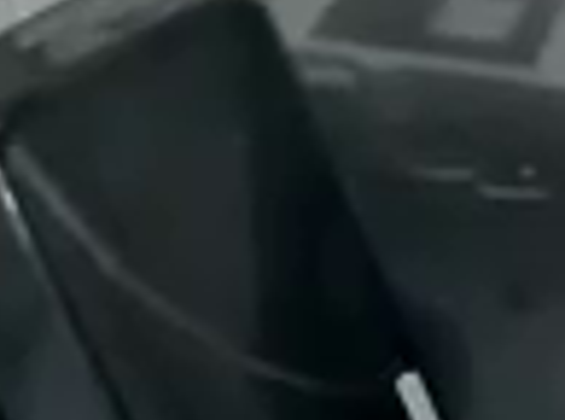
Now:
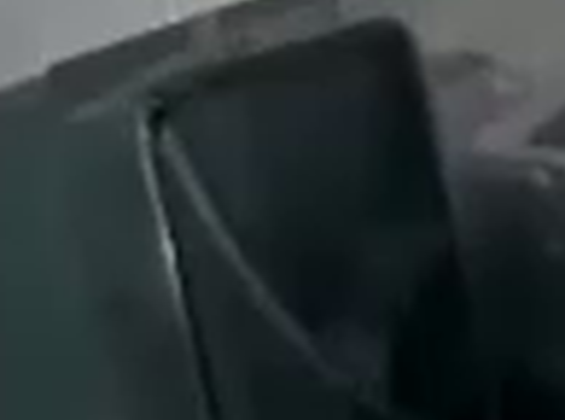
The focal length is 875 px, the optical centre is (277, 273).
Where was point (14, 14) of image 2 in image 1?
out of view
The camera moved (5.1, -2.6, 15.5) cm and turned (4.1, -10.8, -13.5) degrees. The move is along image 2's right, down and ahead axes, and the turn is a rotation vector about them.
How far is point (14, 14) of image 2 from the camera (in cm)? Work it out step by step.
Match in image 1: out of view, so can't triangulate
Depth ≈ 76.0 cm
